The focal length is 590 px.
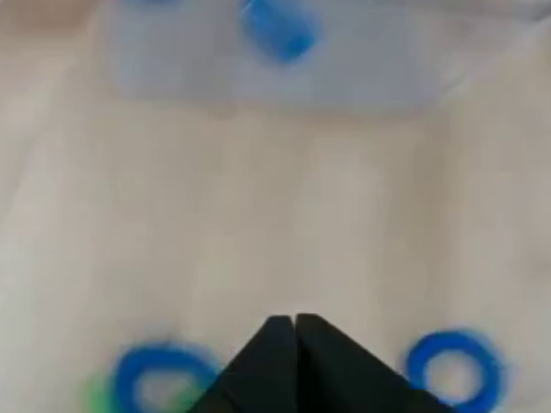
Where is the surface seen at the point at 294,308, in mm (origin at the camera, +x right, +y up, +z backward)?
(9, -51, -291)

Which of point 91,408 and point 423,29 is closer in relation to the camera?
point 91,408

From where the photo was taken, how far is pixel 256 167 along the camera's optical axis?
0.327 m

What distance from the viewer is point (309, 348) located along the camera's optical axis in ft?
0.297

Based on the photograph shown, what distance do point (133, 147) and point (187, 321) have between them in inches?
3.90

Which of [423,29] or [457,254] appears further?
[423,29]

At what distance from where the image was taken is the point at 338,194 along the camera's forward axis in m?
0.335

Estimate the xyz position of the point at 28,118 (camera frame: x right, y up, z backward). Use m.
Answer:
(-0.128, 0.045, -0.298)

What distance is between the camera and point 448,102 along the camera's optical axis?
0.404m

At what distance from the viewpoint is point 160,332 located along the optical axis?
263 mm

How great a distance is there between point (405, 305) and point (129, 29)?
223 millimetres

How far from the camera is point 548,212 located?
0.382 m

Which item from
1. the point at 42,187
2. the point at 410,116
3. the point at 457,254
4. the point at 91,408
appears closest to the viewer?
the point at 91,408

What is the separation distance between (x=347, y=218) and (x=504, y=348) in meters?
0.110

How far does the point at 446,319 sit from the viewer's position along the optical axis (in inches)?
12.47

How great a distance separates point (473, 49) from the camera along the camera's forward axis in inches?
17.37

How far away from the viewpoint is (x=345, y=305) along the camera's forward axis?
30.1cm

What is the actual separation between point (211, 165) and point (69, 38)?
0.110 meters

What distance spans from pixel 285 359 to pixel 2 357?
195 millimetres

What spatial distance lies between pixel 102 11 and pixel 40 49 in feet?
0.157

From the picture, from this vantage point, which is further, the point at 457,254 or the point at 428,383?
the point at 457,254

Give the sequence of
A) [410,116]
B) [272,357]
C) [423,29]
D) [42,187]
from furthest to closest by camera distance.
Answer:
1. [423,29]
2. [410,116]
3. [42,187]
4. [272,357]

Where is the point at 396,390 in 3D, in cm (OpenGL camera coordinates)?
(1.5, -2.4, -7.5)
